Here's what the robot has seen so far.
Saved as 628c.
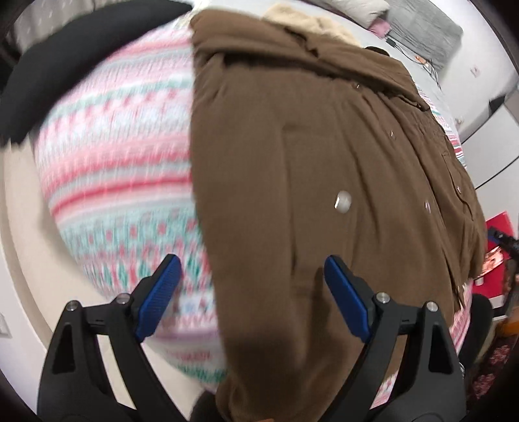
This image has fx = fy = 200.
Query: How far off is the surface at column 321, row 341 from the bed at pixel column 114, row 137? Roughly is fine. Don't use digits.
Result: Twenty-five centimetres
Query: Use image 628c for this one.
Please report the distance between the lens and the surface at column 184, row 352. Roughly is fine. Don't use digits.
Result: Eleven centimetres
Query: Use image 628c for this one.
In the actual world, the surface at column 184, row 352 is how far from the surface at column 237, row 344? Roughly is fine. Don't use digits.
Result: Four centimetres
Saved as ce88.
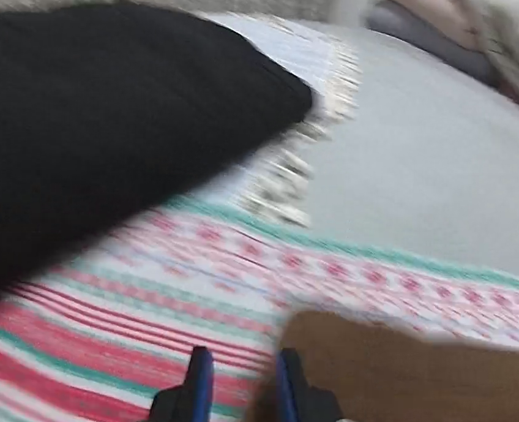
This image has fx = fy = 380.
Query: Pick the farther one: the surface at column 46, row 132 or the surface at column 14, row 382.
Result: The surface at column 46, row 132
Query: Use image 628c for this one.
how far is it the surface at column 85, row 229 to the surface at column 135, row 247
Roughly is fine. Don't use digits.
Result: Five centimetres
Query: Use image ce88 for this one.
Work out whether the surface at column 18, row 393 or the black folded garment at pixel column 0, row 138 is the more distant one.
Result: The black folded garment at pixel column 0, row 138
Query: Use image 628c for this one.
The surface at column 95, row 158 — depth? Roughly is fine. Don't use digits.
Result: Fourteen centimetres
